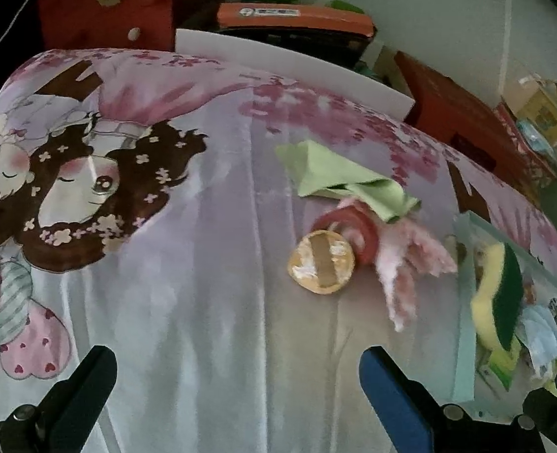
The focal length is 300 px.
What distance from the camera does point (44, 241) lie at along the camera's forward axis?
7.64 inches

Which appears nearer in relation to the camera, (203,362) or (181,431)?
(181,431)

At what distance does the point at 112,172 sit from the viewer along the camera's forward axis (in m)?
0.25

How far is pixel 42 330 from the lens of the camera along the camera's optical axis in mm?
158

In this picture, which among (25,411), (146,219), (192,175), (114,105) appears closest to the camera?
(25,411)

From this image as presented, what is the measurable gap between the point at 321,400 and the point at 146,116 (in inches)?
12.77

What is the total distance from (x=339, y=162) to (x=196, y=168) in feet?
0.47

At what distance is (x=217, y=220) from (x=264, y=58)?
1.053 ft

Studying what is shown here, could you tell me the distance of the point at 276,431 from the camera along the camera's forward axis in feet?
0.56

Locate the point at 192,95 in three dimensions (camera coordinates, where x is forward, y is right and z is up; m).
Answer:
(0.342, -0.101, 0.166)

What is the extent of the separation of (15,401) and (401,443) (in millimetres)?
233

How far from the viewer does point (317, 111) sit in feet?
1.29

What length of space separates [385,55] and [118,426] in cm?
84.7

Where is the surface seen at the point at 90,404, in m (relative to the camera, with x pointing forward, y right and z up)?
(0.069, -0.058, -0.055)

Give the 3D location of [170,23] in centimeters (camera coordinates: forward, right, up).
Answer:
(38.8, -15.6, 33.7)

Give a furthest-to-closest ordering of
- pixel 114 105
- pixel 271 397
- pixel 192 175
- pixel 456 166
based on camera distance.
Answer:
1. pixel 456 166
2. pixel 114 105
3. pixel 192 175
4. pixel 271 397

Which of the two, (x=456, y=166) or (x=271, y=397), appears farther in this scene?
(x=456, y=166)

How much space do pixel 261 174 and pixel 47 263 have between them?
0.688 feet

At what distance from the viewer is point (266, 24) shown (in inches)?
15.29

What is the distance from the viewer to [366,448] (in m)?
0.18

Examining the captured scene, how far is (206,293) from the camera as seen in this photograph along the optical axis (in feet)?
0.69

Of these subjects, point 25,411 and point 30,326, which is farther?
point 30,326

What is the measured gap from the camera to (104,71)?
336 mm
